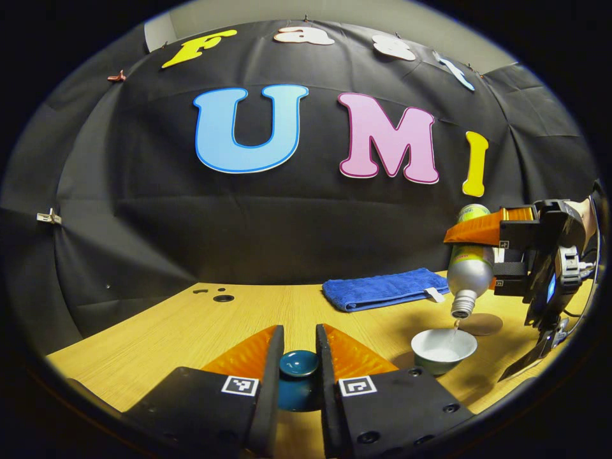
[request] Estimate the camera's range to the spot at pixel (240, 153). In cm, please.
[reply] The depth is 49.7 cm.
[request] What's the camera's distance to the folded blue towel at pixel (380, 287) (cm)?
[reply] Approximately 47.8 cm.
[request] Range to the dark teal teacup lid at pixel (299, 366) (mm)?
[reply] The dark teal teacup lid at pixel (299, 366) sits about 91 mm away.
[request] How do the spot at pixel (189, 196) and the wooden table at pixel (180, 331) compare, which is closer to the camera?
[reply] The wooden table at pixel (180, 331) is closer to the camera.
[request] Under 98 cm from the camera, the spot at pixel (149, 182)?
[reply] Yes
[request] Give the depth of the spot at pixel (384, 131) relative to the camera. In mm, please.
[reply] The depth is 527 mm.
